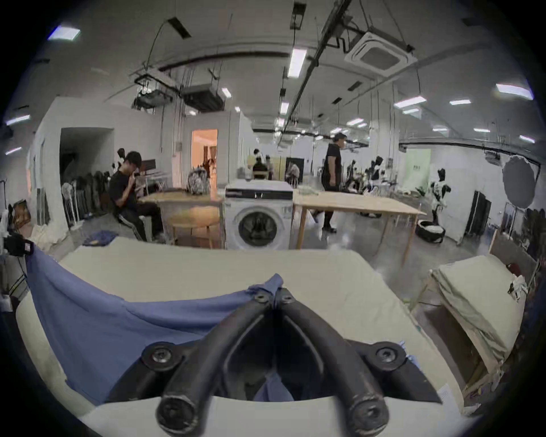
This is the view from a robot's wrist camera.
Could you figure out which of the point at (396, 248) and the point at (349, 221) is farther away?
Between the point at (396, 248) and the point at (349, 221), the greater distance from the camera belongs to the point at (349, 221).
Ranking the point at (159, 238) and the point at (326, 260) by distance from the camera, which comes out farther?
Looking at the point at (159, 238) and the point at (326, 260), the one further back is the point at (159, 238).
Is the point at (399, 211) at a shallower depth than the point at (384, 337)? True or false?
False.
